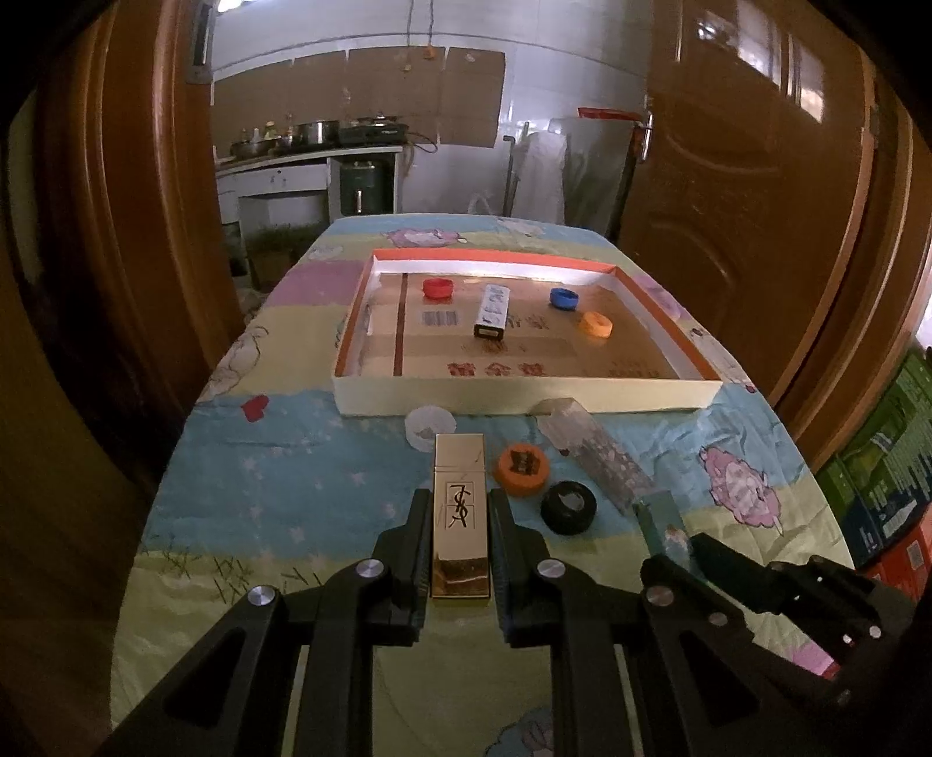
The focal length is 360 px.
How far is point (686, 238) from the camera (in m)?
0.71
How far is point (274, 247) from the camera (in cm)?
164.2
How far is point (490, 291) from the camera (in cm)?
32.7
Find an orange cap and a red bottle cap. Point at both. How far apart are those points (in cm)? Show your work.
Orange cap: pixel (522, 469), depth ≈ 19.3 cm
Red bottle cap: pixel (435, 287), depth ≈ 33.4 cm
Offset in the image plane ≈ 16.1 cm
Depth offset = 33.4 - 19.3 = 14.1 cm
Total distance = sqrt(offset in the image plane^2 + depth offset^2) = sqrt(16.1^2 + 14.1^2) = 21.4 cm
